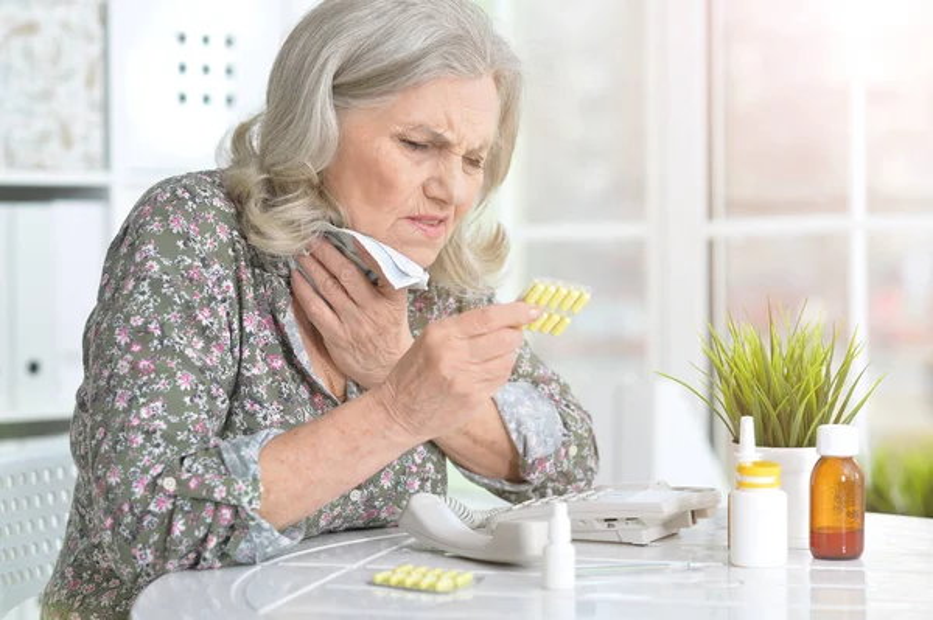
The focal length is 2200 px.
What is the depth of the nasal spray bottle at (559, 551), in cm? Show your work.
Edges: (559, 501), (559, 590)
Actual size across the line of sight ≈ 7.1 cm
Apparent size = 590 - 501 = 89 px
Distance = focal length * actual size / apparent size = 2200 * 7.1 / 89 = 175.5 cm
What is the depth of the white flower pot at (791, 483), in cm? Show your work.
Edges: (793, 447), (791, 548)
Actual size across the line of sight ≈ 8.9 cm
Apparent size = sqrt((793 - 791)^2 + (548 - 447)^2) = 101 px
Distance = focal length * actual size / apparent size = 2200 * 8.9 / 101 = 193.9 cm
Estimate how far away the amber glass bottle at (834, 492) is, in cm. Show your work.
Edges: (837, 424), (836, 560)
Actual size across the line of sight ≈ 11.6 cm
Apparent size = sqrt((837 - 836)^2 + (560 - 424)^2) = 136 px
Distance = focal length * actual size / apparent size = 2200 * 11.6 / 136 = 187.6 cm
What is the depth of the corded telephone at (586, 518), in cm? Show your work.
Edges: (399, 526), (714, 512)
Actual size across the line of sight ≈ 28.1 cm
Apparent size = sqrt((714 - 399)^2 + (526 - 512)^2) = 315 px
Distance = focal length * actual size / apparent size = 2200 * 28.1 / 315 = 196.3 cm
